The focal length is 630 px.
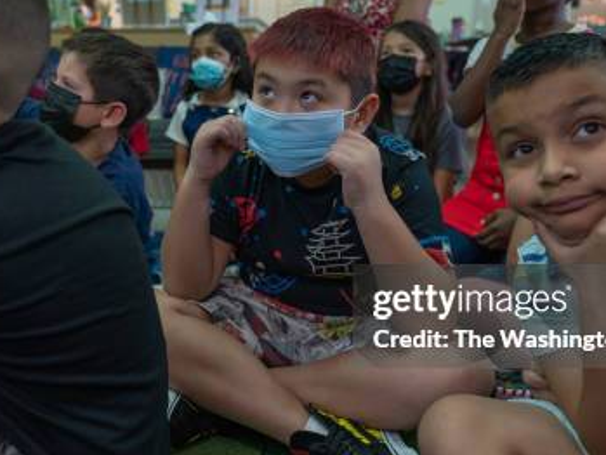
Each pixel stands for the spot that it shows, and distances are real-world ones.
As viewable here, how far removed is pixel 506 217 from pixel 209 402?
105 centimetres

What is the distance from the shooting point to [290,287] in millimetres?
1530

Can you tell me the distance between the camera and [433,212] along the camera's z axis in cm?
143

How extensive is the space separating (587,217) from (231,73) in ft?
8.00

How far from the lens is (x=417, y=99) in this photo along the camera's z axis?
250cm

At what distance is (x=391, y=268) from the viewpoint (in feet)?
4.20

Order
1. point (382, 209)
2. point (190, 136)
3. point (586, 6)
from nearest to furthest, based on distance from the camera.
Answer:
point (382, 209) < point (190, 136) < point (586, 6)

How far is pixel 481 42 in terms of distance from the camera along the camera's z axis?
2400mm

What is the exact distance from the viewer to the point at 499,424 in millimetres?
1024

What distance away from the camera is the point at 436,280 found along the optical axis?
4.29 ft

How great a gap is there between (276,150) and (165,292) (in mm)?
472

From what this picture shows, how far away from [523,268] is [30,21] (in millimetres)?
1060

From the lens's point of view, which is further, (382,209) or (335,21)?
(335,21)

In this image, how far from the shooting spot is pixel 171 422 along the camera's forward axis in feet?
4.45

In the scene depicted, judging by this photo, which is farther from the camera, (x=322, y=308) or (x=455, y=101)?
(x=455, y=101)

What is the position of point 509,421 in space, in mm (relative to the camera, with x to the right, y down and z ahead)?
(323, 303, 1032)

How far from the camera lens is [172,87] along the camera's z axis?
12.5 ft

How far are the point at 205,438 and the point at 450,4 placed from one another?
318 inches

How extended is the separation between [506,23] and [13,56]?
1642 millimetres

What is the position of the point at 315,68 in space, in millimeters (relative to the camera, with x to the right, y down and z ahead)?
(25, -346, 1355)

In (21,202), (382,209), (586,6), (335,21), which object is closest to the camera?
(21,202)

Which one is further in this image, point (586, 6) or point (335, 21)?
point (586, 6)

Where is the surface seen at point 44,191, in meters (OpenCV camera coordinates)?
(-0.31, -0.04, 0.73)
